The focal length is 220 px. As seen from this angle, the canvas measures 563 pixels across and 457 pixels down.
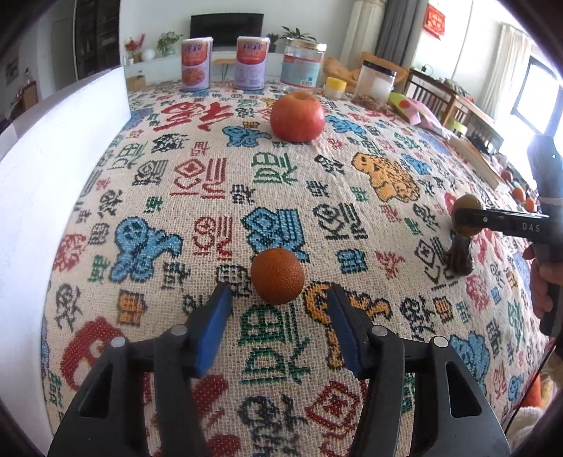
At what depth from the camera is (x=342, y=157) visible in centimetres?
23.9

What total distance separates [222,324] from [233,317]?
0.022 m

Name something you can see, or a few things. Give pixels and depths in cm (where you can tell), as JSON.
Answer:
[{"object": "clear container", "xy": [376, 84]}, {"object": "white board", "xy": [52, 168]}, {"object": "small orange", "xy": [277, 276], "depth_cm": 10.6}, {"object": "yellow-lidded pot", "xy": [335, 88], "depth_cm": 38.9}, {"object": "red apple", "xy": [297, 116], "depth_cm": 20.9}, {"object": "glass jar", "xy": [303, 65]}]

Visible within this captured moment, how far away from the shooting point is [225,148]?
0.218m

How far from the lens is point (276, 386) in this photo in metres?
0.094

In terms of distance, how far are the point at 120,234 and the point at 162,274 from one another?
55 mm

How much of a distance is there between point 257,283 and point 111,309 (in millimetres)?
98

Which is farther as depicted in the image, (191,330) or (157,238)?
(157,238)

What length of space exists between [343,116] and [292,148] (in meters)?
0.181

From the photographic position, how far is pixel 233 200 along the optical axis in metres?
0.172

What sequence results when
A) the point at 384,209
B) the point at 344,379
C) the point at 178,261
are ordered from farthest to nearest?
the point at 384,209, the point at 178,261, the point at 344,379

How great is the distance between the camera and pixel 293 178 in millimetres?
199

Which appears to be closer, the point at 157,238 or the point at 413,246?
the point at 157,238

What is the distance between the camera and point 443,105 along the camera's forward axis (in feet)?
4.268

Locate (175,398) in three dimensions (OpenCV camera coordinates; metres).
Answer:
(-0.029, 0.046, 0.042)

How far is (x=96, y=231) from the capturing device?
0.434 feet

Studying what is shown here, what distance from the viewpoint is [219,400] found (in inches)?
3.32

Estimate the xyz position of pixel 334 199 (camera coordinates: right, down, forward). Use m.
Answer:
(0.050, -0.030, 0.187)
